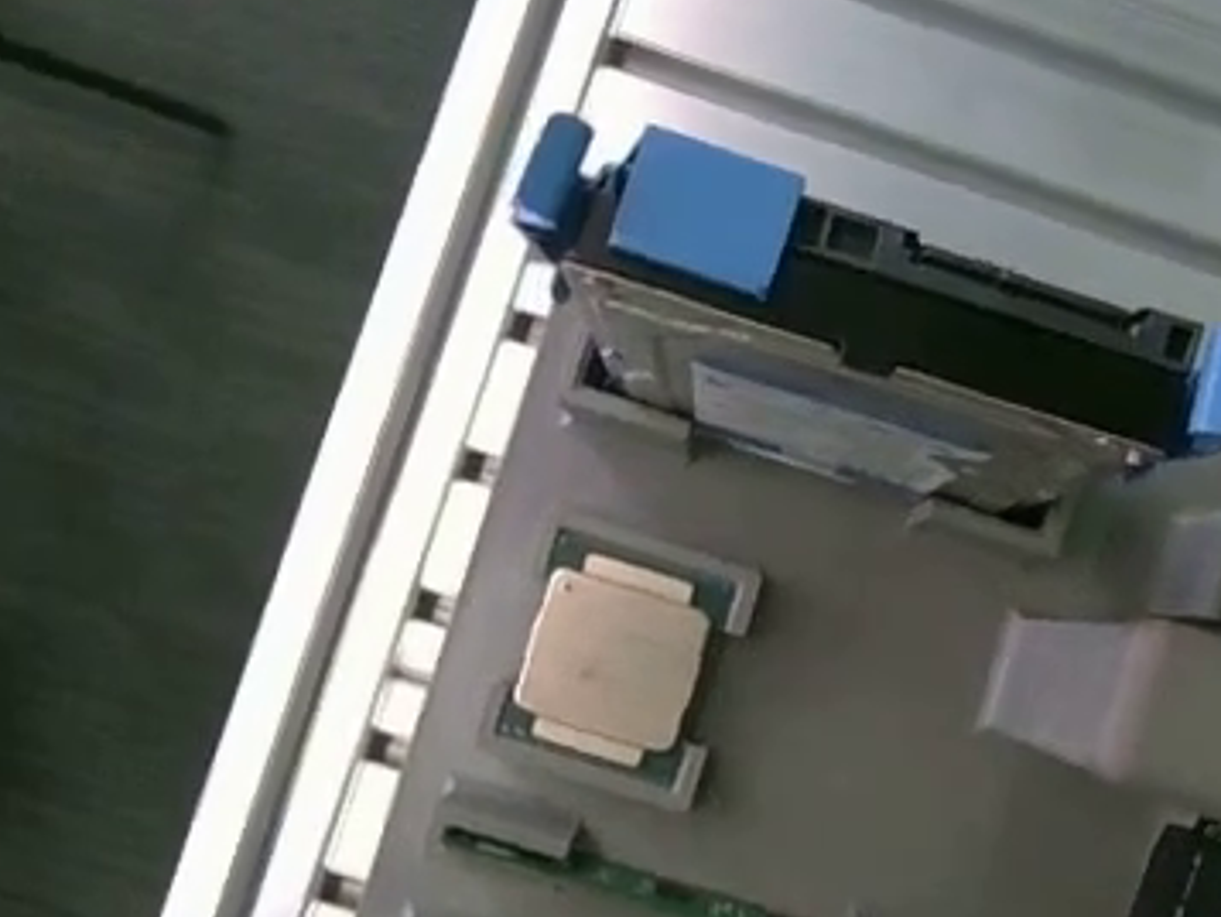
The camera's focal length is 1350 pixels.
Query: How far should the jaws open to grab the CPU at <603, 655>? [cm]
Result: Something like 4.4 centimetres.
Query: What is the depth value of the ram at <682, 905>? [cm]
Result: 34.0 centimetres.
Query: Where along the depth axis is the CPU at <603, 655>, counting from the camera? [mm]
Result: 343 millimetres, roughly.
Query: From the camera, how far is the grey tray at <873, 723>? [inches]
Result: It's about 14.1 inches away.
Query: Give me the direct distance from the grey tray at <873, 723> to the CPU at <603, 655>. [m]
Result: The distance is about 0.074 metres.
